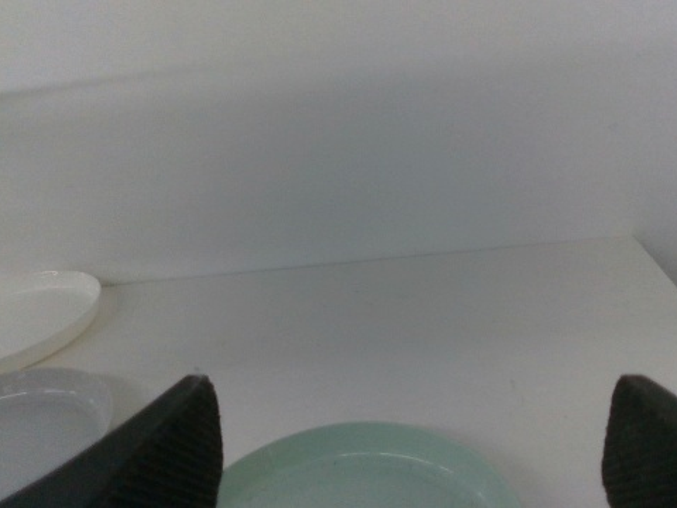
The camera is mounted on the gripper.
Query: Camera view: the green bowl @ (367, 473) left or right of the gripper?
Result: Left
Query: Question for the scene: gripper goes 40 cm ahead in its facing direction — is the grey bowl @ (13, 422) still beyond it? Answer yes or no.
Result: No
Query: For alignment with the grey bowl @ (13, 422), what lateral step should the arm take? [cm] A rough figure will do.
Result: Left 27 cm
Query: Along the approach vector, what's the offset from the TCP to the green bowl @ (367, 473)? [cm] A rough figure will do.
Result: 21 cm
